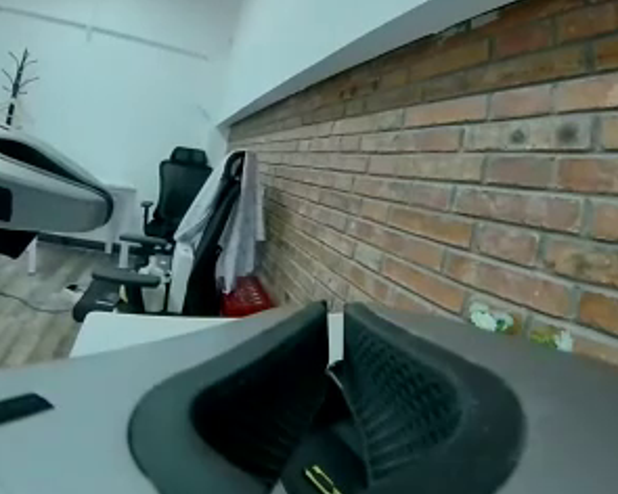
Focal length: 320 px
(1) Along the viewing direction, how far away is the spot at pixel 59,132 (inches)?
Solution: Its depth is about 102.8 inches.
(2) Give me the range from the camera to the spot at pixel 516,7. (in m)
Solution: Looks like 0.389 meters.
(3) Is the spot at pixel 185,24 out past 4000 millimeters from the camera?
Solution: no
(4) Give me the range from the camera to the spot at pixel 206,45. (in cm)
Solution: Close to 297.3 centimeters.
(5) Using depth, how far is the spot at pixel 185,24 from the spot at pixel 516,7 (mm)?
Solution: ~3609 millimeters
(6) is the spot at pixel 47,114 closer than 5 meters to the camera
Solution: yes
